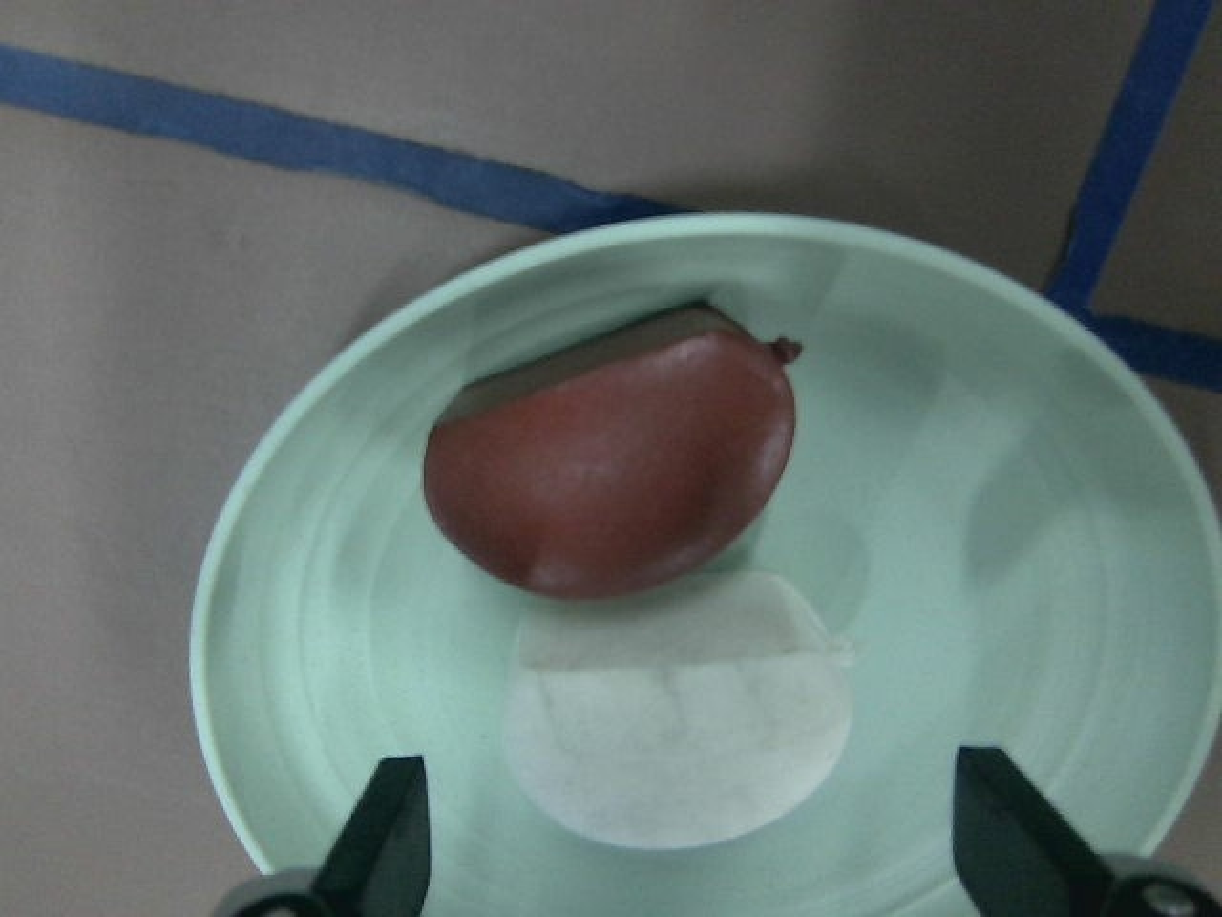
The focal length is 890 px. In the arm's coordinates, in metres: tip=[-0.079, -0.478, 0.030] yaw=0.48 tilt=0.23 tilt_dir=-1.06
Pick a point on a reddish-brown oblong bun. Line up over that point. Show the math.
Reddish-brown oblong bun: pixel (596, 469)
Where the gripper would land: (684, 779)
Error right in the image: about -0.015 m
Error up in the image: about 0.061 m
Image right, in the arm's axes = (cos(yaw), sin(yaw)) = (cos(0.48), sin(0.48)) = (0.887, 0.462)
Image up, in the arm's axes = (-sin(yaw), cos(yaw)) = (-0.462, 0.887)
Move = error right * image right + error up * image up = -0.015 * (0.887, 0.462) + 0.061 * (-0.462, 0.887) = (-0.041, 0.047) m
New position = tip + move = (-0.079, -0.478) + (-0.041, 0.047) = (-0.120, -0.431) m
Length of the move = sqrt((-0.041)^2 + 0.047^2) = 0.062 m
Lined up before the move (within 0.02 m)? 0.062 >= 0.02, so no
